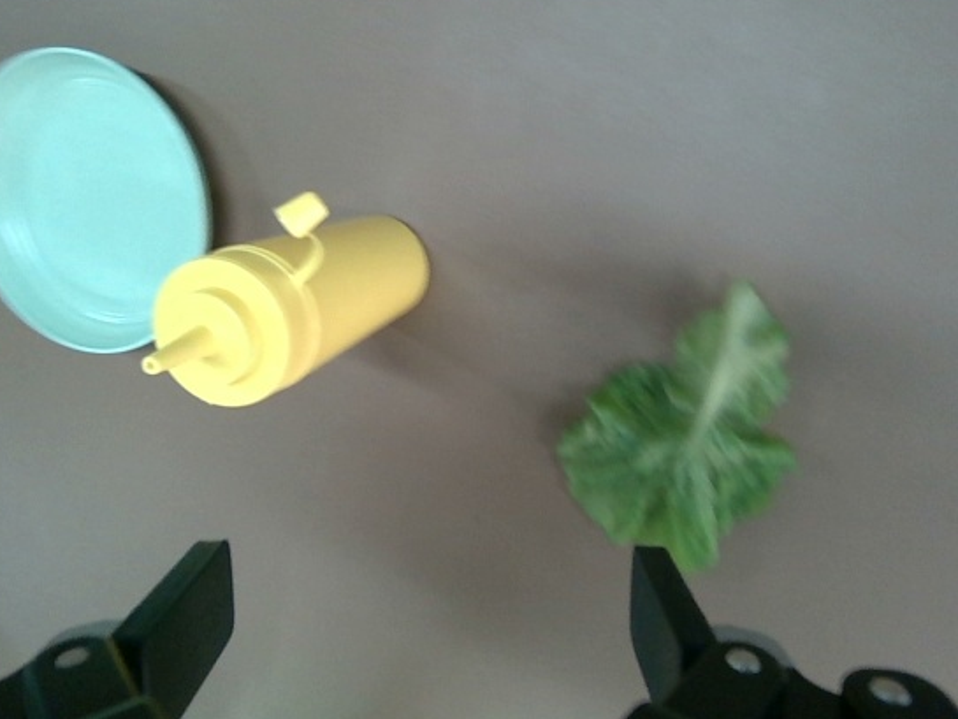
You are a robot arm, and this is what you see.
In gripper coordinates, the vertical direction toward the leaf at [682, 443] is down.
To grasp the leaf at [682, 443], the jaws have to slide right.
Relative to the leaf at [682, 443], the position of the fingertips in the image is lower.
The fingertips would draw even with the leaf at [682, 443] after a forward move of 0.205 m.
